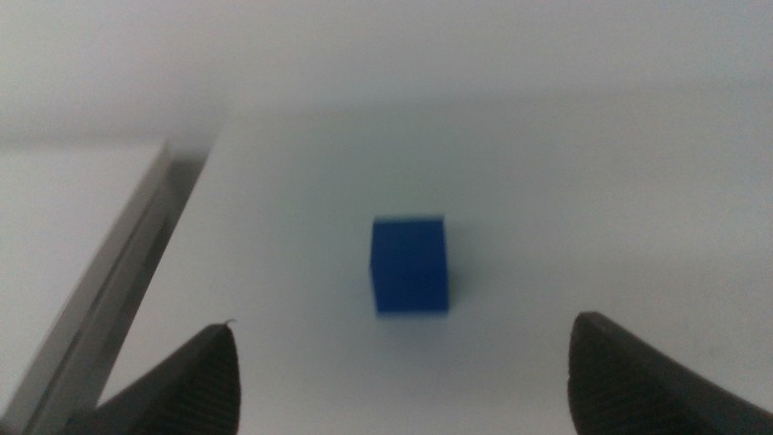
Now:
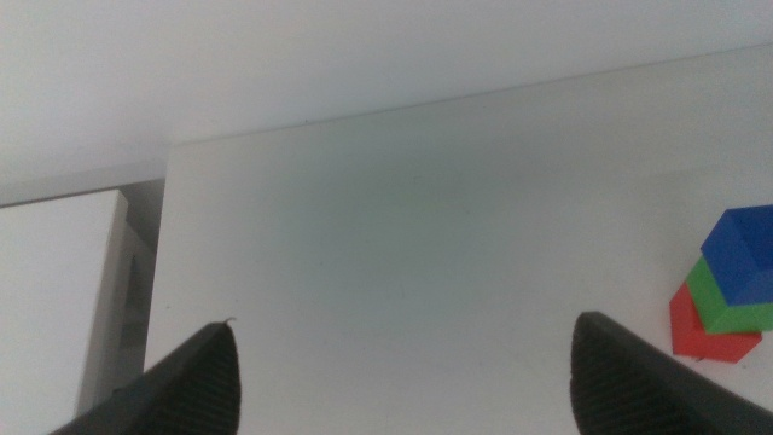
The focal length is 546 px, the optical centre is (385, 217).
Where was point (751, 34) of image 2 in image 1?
out of view
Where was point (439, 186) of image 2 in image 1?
[513, 165]
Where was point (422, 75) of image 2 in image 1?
[503, 58]
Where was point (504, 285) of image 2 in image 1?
[594, 261]
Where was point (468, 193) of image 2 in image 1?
[548, 174]
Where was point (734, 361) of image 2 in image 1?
out of view
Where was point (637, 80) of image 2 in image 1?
[750, 93]
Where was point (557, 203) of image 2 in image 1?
[662, 189]
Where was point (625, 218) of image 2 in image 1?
[753, 208]
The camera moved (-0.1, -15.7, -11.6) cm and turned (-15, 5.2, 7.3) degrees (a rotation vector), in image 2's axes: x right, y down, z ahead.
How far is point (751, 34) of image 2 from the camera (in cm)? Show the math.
Match in image 1: out of view, so can't triangulate
Depth by eye ≈ 65.9 cm
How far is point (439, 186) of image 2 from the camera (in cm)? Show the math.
Match in image 1: (513, 165)
Lens distortion: small
Corrected for the turn = (513, 165) rotated by (15, -5.2, -7.3) degrees = (451, 2)
Shift in y = 2 − 186 = -184 px
Pixels from centre = 2 − 217 = -215 px
Depth = (focal length × move down − pixels from centre × move ahead) ÷ shift = (546 × (-15.7) − (-215) × (-11.6)) ÷ (-184) = (-8572.2 − 2494) ÷ (-184) = -11066.2 ÷ (-184) = 60.1 cm
